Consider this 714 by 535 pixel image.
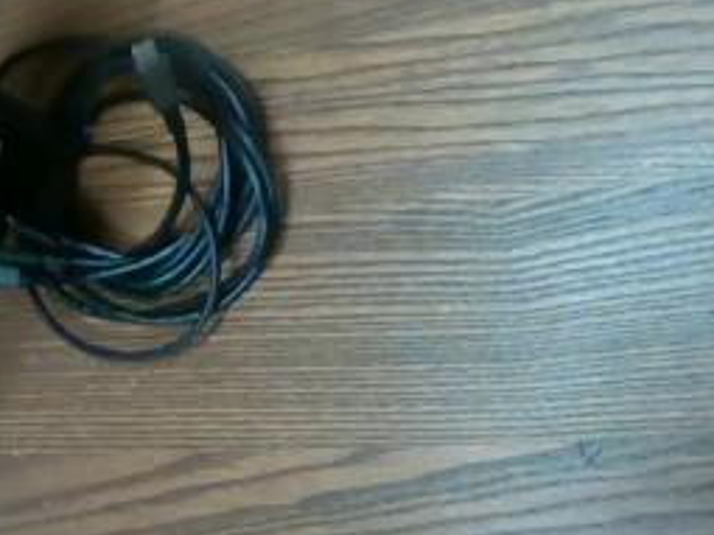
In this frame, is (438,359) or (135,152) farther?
(135,152)

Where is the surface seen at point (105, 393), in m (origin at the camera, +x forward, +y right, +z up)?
(0.407, -0.108, -0.054)

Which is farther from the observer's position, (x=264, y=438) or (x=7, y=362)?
(x=7, y=362)

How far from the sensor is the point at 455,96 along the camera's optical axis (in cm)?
35.3

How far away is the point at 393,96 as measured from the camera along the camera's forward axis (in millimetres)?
362

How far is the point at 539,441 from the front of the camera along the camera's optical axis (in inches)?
13.20

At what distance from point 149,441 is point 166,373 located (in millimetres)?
29

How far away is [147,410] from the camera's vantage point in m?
0.40

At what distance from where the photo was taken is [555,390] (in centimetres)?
33.4

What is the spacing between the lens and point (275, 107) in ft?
1.25

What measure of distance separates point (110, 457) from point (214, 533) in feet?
0.19

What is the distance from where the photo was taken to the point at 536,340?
1.106 ft

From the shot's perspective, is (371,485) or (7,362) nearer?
(371,485)

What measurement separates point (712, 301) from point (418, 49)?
0.15 meters

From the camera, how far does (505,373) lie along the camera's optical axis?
1.119 feet

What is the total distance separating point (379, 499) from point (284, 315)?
3.23 inches

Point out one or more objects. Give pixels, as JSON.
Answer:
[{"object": "cables", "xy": [158, 200]}]

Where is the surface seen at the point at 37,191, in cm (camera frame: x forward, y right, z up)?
(38.7, -13.3, 3.2)
